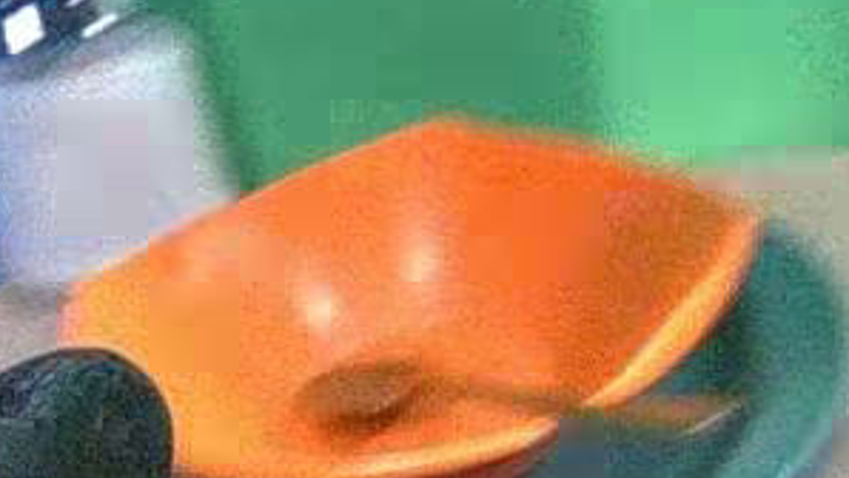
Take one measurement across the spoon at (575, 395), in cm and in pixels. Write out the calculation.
Physical size ≈ 13.2 cm
Edge pixels: (300, 391), (742, 399)
Apparent size = √((742 − 300)² + (399 − 391)²) = 442 px
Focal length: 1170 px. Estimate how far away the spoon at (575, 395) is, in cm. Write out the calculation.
Depth = focal length × physical size ÷ apparent size = 1170 × 13.2 ÷ 442 = 34.9 cm
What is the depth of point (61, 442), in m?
0.081
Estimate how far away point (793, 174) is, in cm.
46.5
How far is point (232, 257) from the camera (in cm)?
37.0
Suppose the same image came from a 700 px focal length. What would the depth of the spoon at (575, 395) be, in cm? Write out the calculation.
Depth = focal length × physical size ÷ apparent size = 700 × 13.2 ÷ 442 = 20.9 cm
